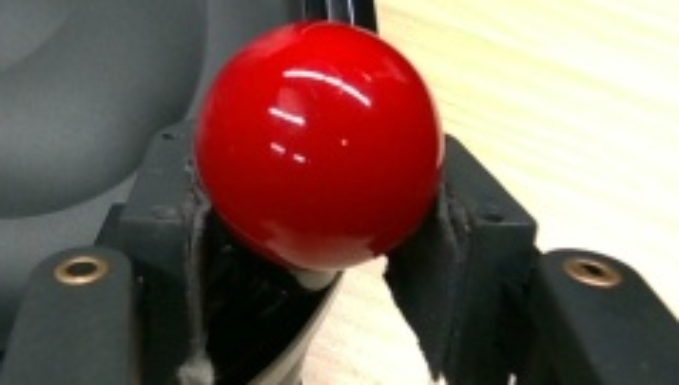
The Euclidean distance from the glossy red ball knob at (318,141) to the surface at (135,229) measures 1 inch.
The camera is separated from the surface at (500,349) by 3 inches.
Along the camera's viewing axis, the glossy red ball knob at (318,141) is 3 inches out.
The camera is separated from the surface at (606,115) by 11 inches.
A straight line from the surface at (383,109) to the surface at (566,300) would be 1 inch long.
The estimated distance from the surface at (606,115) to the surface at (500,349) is 9 inches.
